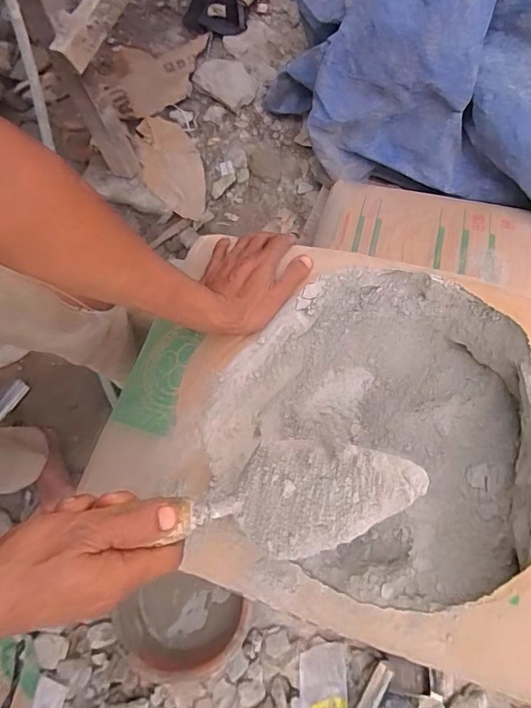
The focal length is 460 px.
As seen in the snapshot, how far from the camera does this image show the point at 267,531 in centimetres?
40.6

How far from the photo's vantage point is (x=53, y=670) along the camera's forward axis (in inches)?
43.75

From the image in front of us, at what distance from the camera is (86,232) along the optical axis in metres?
0.356

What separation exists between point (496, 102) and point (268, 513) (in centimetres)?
93.0

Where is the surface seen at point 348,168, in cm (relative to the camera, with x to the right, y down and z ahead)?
(23.2, -51.3, 116.0)

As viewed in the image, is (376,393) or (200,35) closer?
(376,393)

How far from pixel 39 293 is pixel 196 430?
235 mm

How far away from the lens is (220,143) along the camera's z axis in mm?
1353

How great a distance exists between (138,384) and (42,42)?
3.050ft

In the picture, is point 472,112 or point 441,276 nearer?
point 441,276

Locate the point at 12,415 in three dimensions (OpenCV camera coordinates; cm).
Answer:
(-61.7, 12.4, 133.1)

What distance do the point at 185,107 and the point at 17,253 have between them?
1.295 m

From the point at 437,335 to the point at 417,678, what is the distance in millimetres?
828

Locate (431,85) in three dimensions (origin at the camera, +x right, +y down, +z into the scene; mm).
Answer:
(355, -577, 858)

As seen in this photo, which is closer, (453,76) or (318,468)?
(318,468)

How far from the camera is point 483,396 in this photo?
1.694 feet

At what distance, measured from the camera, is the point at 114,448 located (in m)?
0.547

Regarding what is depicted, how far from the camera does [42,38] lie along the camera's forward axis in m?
1.008

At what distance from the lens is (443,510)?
509 mm

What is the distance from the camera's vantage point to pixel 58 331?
592 millimetres

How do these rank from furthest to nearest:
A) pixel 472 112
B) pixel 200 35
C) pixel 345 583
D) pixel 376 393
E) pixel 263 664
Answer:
pixel 200 35 > pixel 263 664 > pixel 472 112 > pixel 376 393 > pixel 345 583

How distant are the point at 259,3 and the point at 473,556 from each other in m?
1.718

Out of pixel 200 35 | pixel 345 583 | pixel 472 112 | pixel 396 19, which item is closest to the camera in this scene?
pixel 345 583
